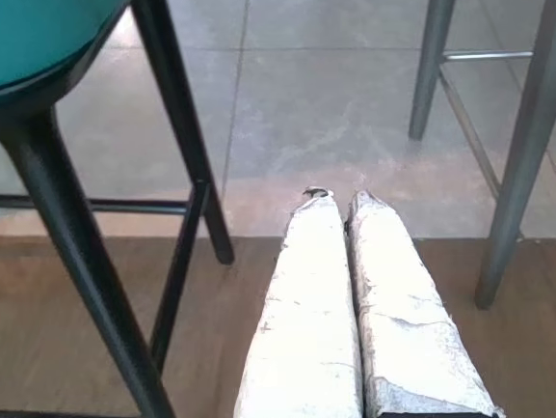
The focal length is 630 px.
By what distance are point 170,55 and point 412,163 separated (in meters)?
0.610

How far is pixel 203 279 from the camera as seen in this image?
0.993 metres

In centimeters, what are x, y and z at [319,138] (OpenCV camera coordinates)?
(8.4, -13.7, 124.9)

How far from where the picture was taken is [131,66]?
1450mm

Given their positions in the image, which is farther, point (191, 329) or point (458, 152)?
point (458, 152)

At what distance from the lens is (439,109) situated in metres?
1.312

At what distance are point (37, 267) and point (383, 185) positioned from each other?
0.613 metres

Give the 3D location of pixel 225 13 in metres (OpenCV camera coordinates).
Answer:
(-0.130, -0.497, 1.634)

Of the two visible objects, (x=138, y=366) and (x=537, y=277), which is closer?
(x=138, y=366)

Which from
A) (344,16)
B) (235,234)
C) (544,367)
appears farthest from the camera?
(344,16)

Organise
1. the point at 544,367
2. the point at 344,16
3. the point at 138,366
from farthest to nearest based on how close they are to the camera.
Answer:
1. the point at 344,16
2. the point at 544,367
3. the point at 138,366

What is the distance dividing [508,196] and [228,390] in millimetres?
454

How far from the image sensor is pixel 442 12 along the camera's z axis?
105.4 cm

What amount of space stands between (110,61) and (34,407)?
0.884m

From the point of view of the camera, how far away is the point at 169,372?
87.3cm

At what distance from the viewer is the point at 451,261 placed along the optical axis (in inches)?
39.70

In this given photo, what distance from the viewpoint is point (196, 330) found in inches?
36.29

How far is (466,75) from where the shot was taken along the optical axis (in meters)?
1.401

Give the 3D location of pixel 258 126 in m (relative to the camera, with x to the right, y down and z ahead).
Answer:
(-0.036, -0.163, 1.279)

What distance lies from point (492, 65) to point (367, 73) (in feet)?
0.948

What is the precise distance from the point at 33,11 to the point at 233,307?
653 millimetres

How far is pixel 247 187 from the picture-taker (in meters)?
1.147
